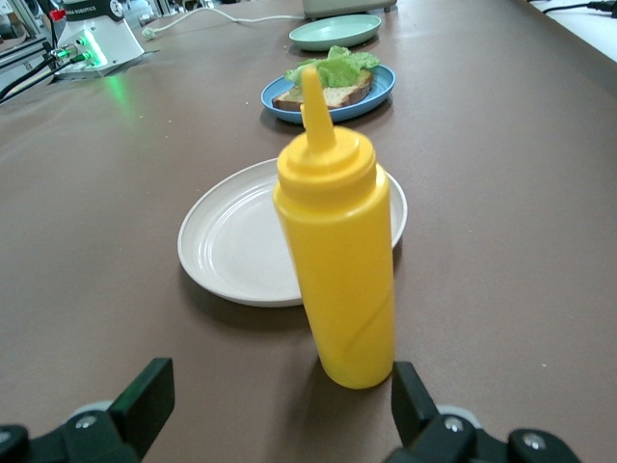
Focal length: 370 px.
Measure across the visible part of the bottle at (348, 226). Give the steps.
Actual size ≈ 4.3 cm
Endpoints: (284, 230), (390, 225)
Apparent size = √((390 - 284)² + (230 - 225)²) = 106 px
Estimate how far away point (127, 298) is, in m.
0.315
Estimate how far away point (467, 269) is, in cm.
28.0
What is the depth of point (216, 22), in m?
1.185
